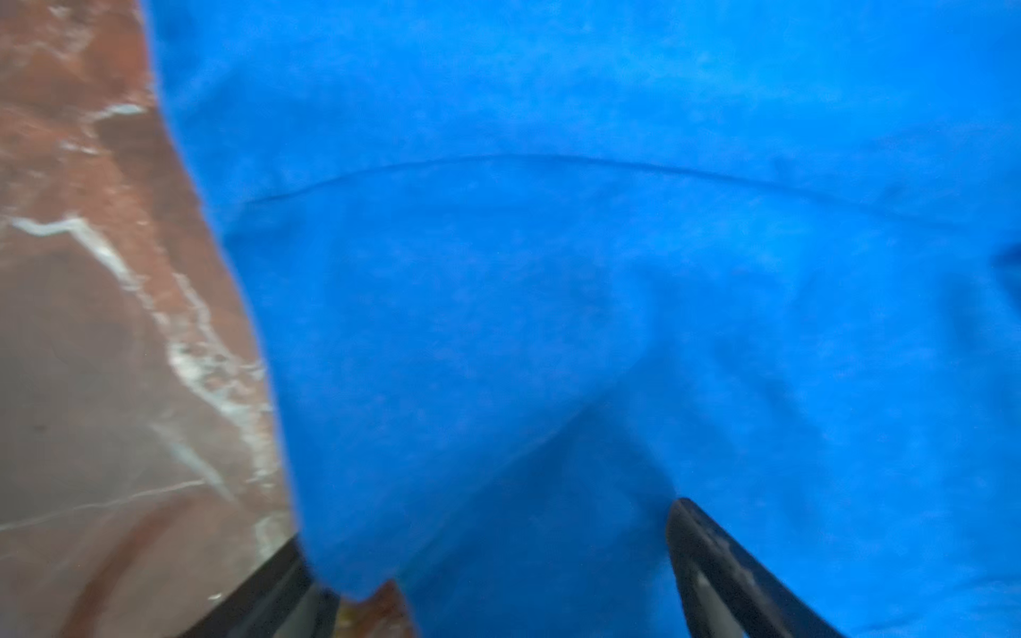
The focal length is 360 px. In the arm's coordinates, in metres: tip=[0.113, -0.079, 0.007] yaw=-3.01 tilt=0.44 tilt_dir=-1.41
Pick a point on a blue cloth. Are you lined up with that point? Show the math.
Blue cloth: pixel (622, 249)
Going straight down, the gripper lands at: (505, 516)
Gap right in the image ≈ 0.030 m
Gap up in the image ≈ 0.067 m
Image right, in the arm's axes = (cos(yaw), sin(yaw)) = (cos(-3.01), sin(-3.01)) = (-0.991, -0.131)
Image up, in the arm's axes = (-sin(yaw), cos(yaw)) = (0.131, -0.991)
Move = gap right · image right + gap up · image up = 0.030 · (-0.991, -0.131) + 0.067 · (0.131, -0.991) = (-0.021, -0.070) m
Goal = tip + move = (0.113, -0.079) + (-0.021, -0.070) = (0.092, -0.149) m
Distance to move = √((-0.021)² + (-0.070)²) = 0.073 m
Lined up (within 0.02 m)? 0.073 ≥ 0.02, so no
